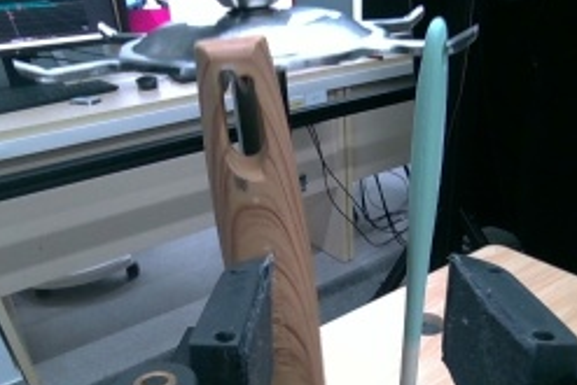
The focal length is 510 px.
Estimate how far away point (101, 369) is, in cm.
151.0
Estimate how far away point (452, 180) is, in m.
1.616
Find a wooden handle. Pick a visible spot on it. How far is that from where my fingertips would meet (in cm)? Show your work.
Where the fingertips would meet: at (350, 302), depth ~ 11.4 cm
Wooden handle: at (253, 180), depth ~ 12.1 cm
Forward = object depth - fingertip depth = 12.1 - 11.4 = 0.7 cm
Right of the fingertips ~ -2.2 cm
Down from the fingertips ~ -2.8 cm
Straight-line distance = sqrt(forward**2 + right**2 + down**2) = sqrt(0.7**2 + (-2.2)**2 + (-2.8)**2) = 3.6 cm
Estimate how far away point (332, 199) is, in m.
1.833
